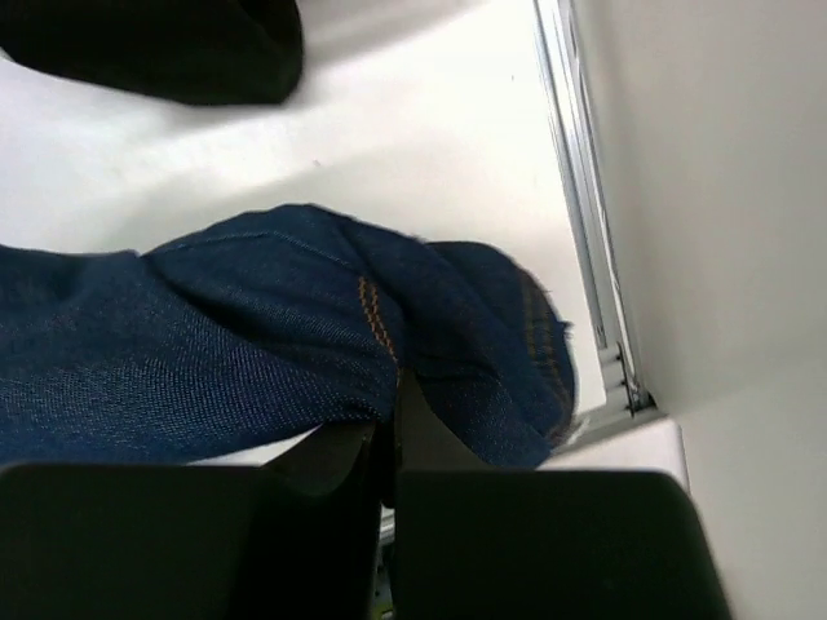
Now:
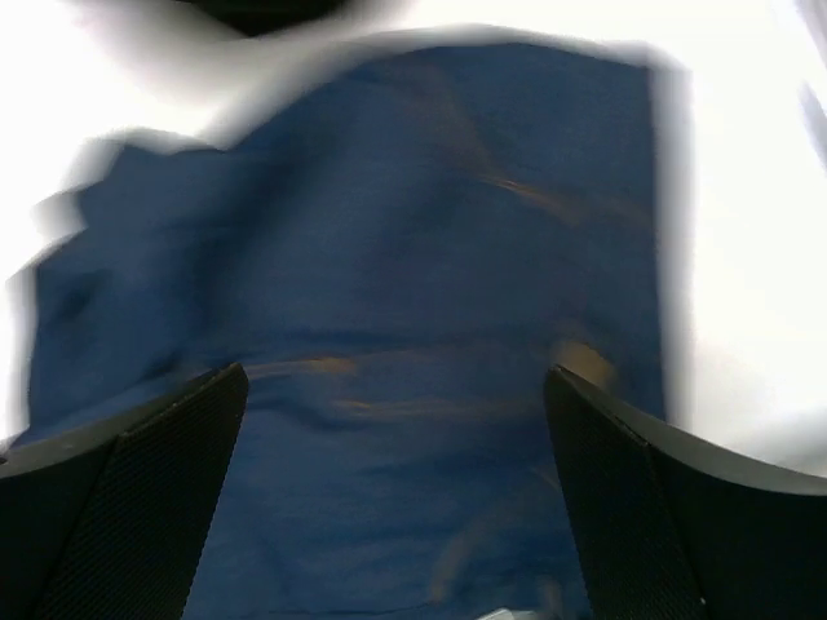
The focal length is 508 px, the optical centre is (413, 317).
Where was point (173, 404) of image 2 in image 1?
on the gripper
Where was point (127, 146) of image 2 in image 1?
out of view
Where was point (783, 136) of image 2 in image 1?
[549, 231]
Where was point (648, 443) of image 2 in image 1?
on the gripper
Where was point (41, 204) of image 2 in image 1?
out of view
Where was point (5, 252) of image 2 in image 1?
out of view
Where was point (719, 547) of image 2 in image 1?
on the gripper
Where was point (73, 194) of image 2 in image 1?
out of view
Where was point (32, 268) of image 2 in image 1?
out of view
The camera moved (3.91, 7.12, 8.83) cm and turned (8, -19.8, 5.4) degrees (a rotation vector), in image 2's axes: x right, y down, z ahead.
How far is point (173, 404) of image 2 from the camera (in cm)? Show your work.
In image 1: it moves with the camera, so can't triangulate
Depth by eye ≈ 10.8 cm
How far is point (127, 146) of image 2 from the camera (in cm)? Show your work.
In image 1: out of view, so can't triangulate
Depth by eye ≈ 35.3 cm
